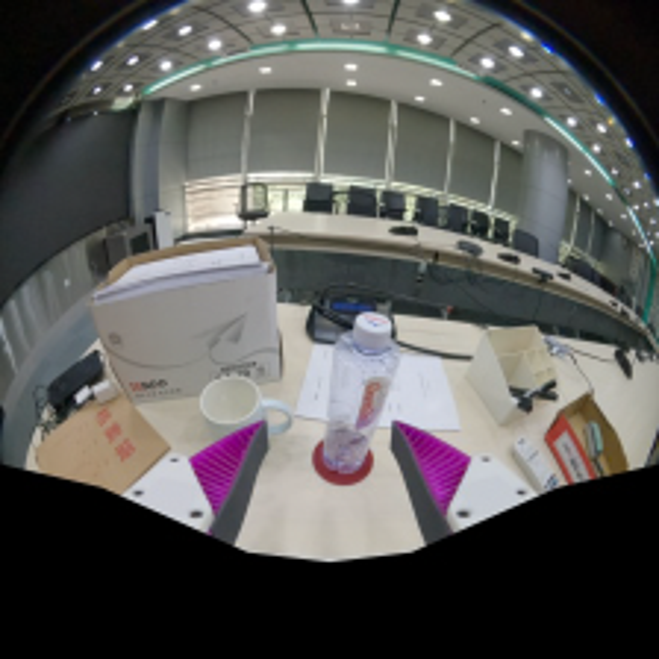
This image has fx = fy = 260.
- How far is the white box at pixel (160, 345) away from the bottle at pixel (366, 360)? Tell me briefly.
- My estimate is 315 mm.
- How wide must the gripper open to fit around the bottle? Tell me briefly.
- About 52 mm across.
- Okay, the white cup versus the bottle: which one's closer to the camera? Tell me briefly.
- The bottle is closest.
